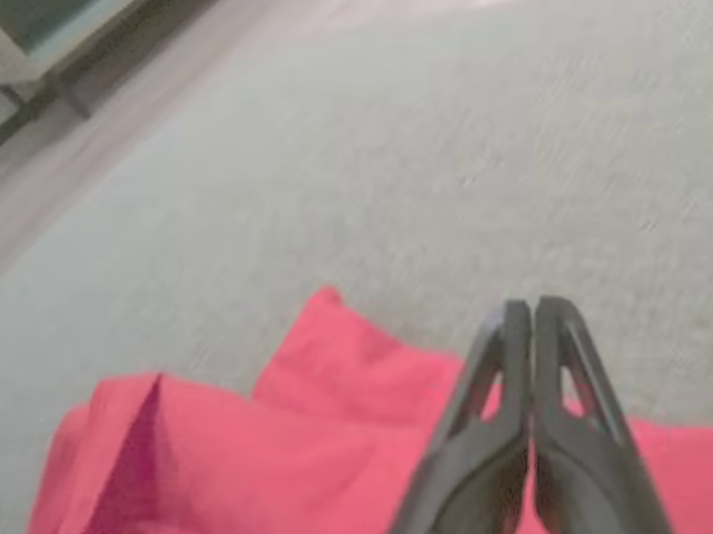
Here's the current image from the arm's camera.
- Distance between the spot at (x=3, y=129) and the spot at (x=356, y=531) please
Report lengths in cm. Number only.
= 232
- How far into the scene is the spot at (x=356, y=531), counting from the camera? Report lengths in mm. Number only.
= 162
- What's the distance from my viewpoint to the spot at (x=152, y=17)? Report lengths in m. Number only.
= 2.53
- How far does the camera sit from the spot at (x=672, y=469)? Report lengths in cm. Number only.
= 12
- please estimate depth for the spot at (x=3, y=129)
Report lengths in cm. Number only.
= 224
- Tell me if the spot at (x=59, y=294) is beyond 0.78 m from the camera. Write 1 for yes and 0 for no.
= 0
